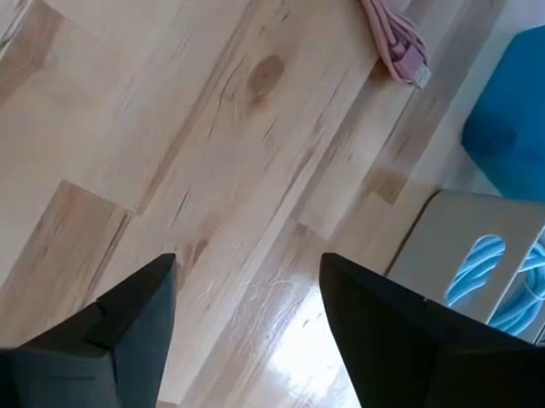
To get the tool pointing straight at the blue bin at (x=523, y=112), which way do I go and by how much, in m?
Right 0.21 metres; up 0.03 metres
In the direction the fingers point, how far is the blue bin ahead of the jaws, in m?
Around 0.18 metres
